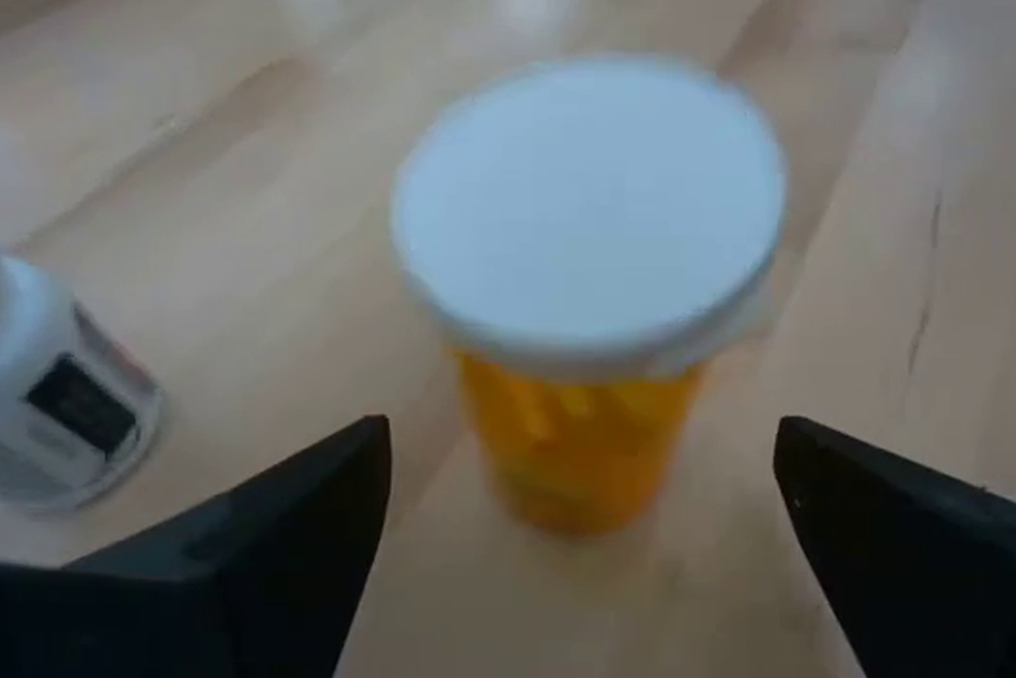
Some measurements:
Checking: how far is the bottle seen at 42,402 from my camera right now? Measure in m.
0.11 meters.
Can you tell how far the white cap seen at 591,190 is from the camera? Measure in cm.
7 centimeters.
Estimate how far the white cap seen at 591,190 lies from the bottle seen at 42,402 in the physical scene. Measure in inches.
4 inches.
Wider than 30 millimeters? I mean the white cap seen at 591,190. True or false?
True.
